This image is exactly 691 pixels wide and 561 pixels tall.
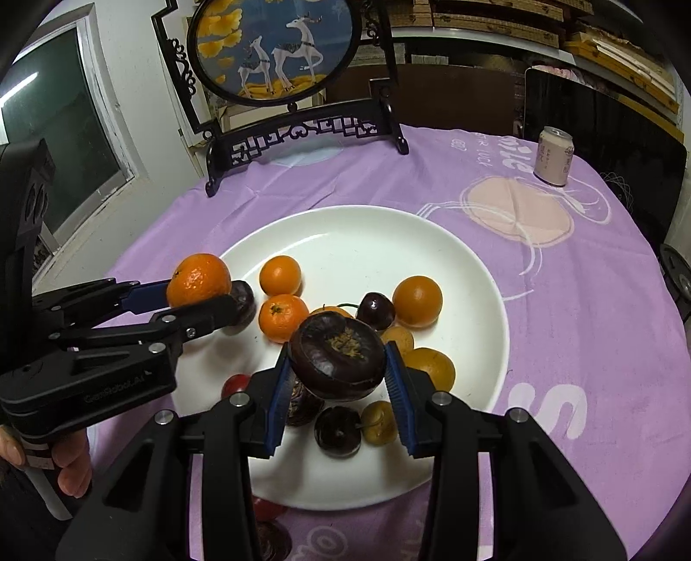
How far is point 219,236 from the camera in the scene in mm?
328

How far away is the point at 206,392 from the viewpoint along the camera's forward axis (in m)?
0.172

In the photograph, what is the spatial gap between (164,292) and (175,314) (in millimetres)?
54

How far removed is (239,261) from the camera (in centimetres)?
25.0

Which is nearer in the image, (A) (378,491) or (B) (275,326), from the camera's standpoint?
(A) (378,491)

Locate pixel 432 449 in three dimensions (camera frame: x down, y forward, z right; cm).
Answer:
(4.7, 6.1, 2.6)

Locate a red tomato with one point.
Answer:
(268, 508)

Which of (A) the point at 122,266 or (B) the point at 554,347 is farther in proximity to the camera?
(A) the point at 122,266

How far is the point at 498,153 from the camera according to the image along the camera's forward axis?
0.399 metres

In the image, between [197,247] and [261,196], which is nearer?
[197,247]

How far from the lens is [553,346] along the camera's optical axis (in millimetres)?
159

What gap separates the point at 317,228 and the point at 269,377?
0.198 meters

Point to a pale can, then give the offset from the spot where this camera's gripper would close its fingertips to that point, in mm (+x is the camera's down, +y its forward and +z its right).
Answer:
(554, 156), offset (-233, 150, 330)

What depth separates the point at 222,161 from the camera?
1.557 ft

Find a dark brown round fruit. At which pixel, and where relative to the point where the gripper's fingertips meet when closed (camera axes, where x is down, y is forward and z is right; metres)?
[338,356], offset (-0.008, -0.030, -0.003)

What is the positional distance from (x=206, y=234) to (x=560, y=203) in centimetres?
52.3

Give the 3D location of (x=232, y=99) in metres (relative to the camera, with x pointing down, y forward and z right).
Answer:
(-0.339, 0.376, -0.205)

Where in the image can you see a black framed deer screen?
(277, 52)

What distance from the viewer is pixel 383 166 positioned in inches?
15.88

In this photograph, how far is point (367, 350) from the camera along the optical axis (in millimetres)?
105

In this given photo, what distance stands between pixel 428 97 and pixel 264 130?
79.3 centimetres
